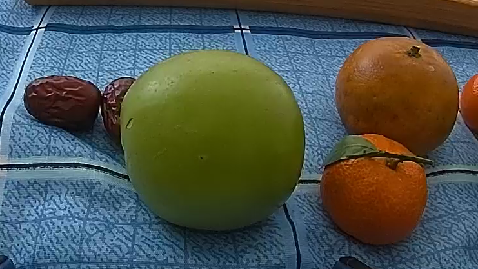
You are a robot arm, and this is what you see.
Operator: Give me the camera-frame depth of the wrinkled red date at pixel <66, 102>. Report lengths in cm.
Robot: 18 cm
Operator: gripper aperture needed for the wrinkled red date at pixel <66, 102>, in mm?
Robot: 20 mm
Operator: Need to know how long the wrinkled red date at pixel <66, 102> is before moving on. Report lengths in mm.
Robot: 31 mm
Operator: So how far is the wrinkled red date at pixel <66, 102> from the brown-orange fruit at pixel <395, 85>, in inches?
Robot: 5 in
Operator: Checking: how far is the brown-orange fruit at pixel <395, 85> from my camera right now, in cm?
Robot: 17 cm
